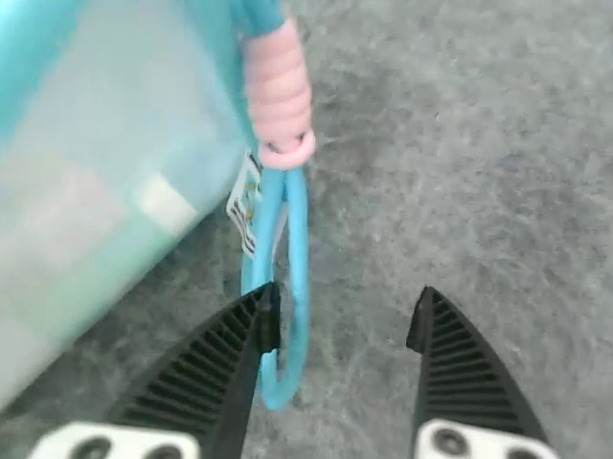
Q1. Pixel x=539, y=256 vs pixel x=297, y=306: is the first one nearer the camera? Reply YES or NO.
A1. NO

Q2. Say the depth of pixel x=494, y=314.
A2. approx. 17.3 centimetres

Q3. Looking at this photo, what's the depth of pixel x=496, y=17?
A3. approx. 19.5 centimetres

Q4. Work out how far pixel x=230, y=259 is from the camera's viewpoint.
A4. approx. 17.0 centimetres

